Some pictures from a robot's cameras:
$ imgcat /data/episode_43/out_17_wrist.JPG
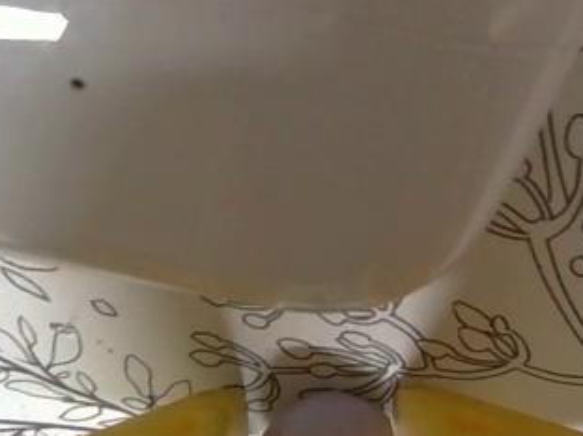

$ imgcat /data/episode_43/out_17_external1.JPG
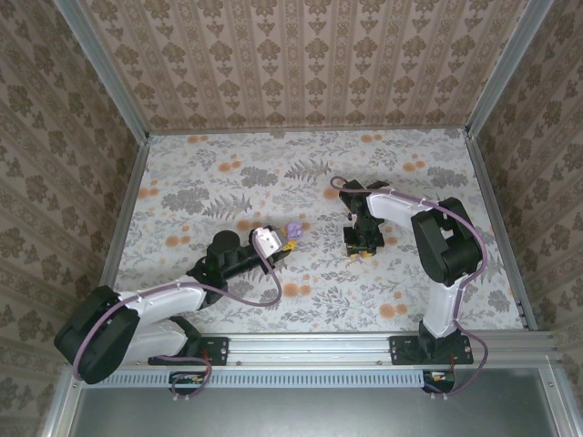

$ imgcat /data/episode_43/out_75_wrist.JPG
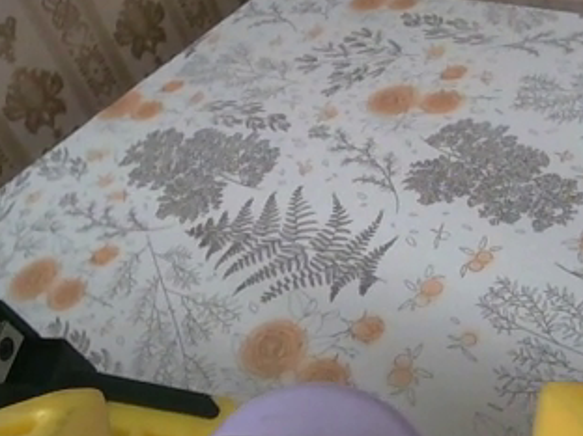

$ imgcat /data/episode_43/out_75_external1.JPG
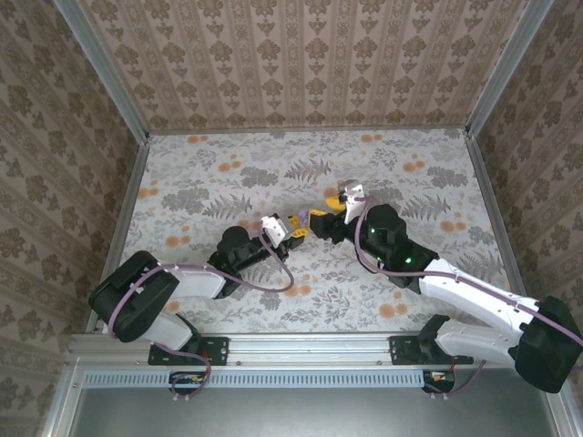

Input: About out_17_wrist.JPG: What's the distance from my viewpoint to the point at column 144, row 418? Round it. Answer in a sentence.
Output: The scene depth at the point at column 144, row 418 is 3 inches.
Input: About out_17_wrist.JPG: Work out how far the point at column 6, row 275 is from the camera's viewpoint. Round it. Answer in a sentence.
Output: The camera is separated from the point at column 6, row 275 by 3 inches.
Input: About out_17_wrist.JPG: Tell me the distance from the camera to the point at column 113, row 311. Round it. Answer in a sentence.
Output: The estimated depth of the point at column 113, row 311 from the camera is 3 inches.
